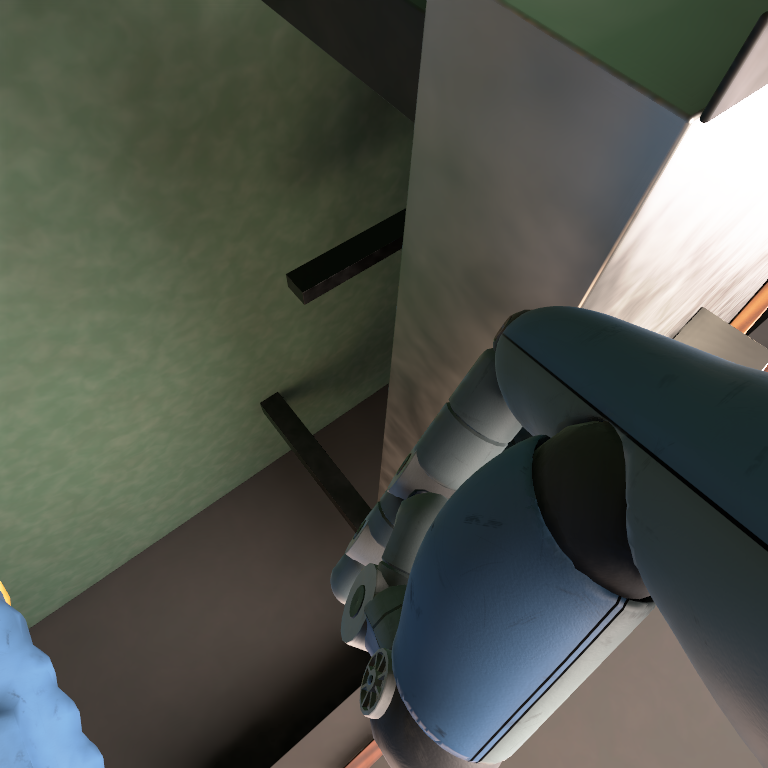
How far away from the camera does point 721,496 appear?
8.2cm

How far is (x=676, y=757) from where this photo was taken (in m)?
1.72

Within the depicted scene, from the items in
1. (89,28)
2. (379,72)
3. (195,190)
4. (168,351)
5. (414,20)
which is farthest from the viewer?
(168,351)

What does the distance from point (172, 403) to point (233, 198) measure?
61.7cm

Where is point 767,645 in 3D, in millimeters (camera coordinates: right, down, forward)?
(50, 34, 70)

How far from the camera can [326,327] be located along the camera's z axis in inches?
65.81

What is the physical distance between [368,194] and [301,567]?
1.33m

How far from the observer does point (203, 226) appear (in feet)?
3.54

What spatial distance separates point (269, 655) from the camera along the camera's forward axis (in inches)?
71.48

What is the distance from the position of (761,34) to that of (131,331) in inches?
47.45

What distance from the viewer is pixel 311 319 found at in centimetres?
158.3

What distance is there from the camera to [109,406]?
128.4 centimetres

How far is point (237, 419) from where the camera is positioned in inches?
67.88

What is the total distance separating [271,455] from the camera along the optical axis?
2098mm

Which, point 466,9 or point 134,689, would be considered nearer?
point 466,9

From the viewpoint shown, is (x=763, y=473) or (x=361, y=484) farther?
(x=361, y=484)

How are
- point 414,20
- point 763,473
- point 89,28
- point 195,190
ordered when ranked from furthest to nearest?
point 195,190 > point 89,28 > point 414,20 > point 763,473

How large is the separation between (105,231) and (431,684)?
3.353 feet

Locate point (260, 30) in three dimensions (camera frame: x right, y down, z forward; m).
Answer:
(-0.200, -0.573, 0.869)

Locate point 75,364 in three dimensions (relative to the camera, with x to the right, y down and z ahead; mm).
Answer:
(-645, -41, 1122)

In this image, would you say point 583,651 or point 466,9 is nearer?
point 583,651

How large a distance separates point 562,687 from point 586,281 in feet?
0.54

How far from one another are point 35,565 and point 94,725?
57.5cm
